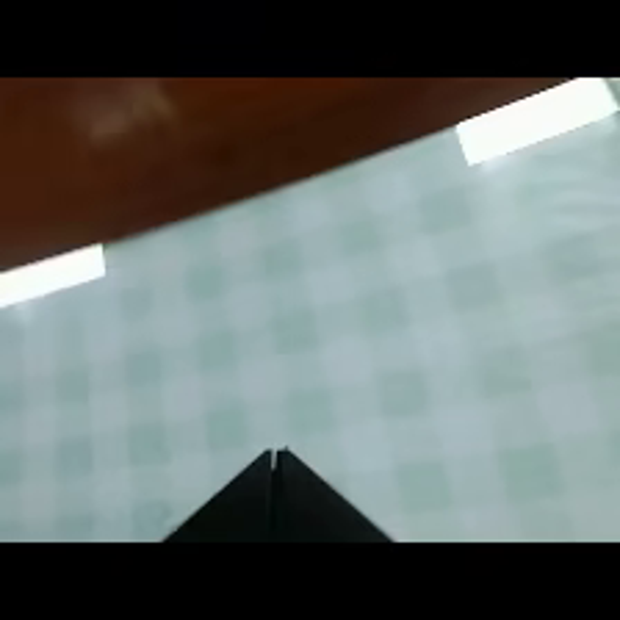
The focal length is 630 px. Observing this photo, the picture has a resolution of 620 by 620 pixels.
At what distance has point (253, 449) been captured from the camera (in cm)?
55.8

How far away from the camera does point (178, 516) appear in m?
0.56

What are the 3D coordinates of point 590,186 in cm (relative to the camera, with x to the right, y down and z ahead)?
(26.6, -13.0, 52.6)

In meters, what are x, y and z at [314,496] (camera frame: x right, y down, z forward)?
(0.011, 0.038, 0.156)

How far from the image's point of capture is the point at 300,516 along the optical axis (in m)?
0.15

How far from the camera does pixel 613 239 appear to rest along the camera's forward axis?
1.675ft

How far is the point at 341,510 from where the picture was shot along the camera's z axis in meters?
0.15

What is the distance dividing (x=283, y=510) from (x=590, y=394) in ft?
1.31

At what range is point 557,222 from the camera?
0.53 metres

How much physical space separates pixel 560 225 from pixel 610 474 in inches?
7.98

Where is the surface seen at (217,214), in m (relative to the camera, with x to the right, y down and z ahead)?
(-0.052, -0.130, 0.634)

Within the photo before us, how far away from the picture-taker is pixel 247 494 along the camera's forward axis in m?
0.16

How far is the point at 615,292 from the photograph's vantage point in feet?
1.64

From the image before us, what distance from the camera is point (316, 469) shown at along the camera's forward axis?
0.54 meters
